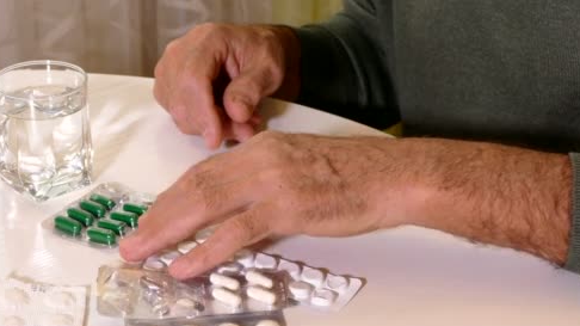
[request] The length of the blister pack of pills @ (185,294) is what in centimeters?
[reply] Approximately 10.4 centimetres
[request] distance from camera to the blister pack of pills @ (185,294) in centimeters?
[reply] Approximately 80.1 centimetres
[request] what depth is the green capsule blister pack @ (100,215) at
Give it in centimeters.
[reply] Approximately 87.5 centimetres
